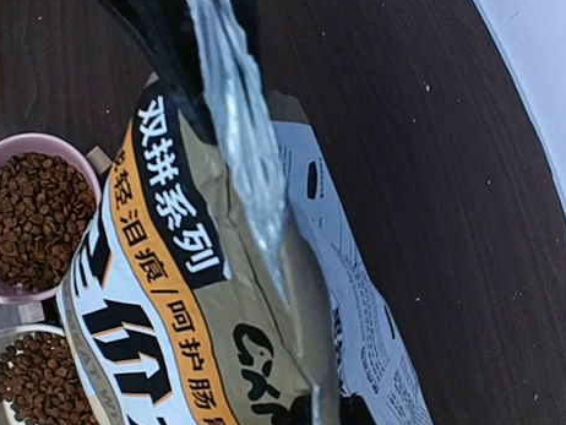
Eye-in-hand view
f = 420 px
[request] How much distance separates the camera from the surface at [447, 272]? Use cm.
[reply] 42.0 cm
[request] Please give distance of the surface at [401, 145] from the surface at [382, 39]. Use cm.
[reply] 14.1 cm
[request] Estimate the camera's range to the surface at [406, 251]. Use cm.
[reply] 41.1 cm
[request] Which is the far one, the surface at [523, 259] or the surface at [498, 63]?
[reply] the surface at [498, 63]
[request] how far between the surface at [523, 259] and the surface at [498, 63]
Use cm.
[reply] 28.9 cm
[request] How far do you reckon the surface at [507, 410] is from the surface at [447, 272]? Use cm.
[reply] 19.3 cm
